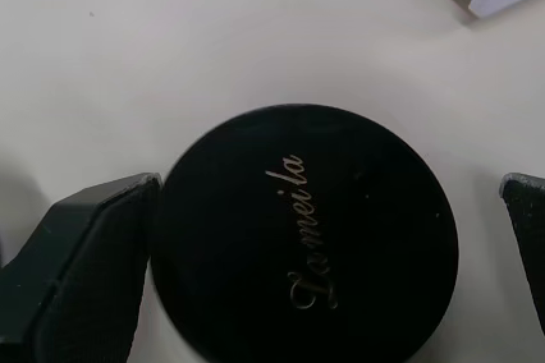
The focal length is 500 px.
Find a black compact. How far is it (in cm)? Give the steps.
Pixel: (303, 252)
Opposite edges: (187, 151), (417, 348)
Span in pixels = √((417 − 187)² + (348 − 151)²) = 303 px
Physical span ≈ 5.3 cm
Distance from the camera = focal length × physical span ÷ span in pixels = 500 × 5.3 ÷ 303 = 8.7 cm
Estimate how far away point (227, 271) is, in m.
0.086
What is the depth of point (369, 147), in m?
0.099
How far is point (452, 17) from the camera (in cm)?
15.9
